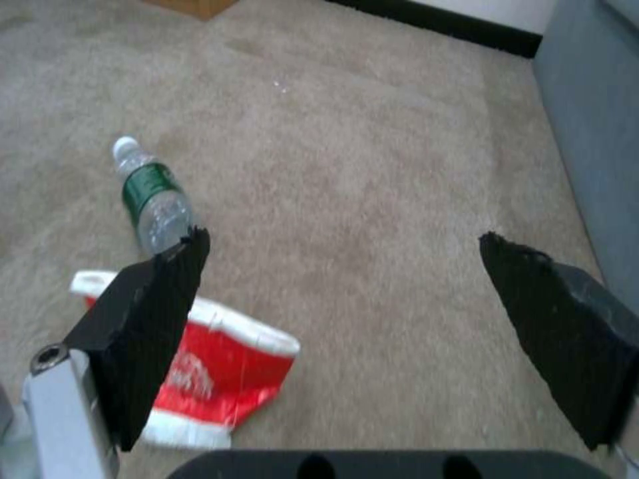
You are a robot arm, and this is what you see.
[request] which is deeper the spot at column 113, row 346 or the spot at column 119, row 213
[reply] The spot at column 119, row 213
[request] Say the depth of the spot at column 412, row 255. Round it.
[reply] About 0.39 m
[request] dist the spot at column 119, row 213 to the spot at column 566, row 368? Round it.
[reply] About 0.42 m
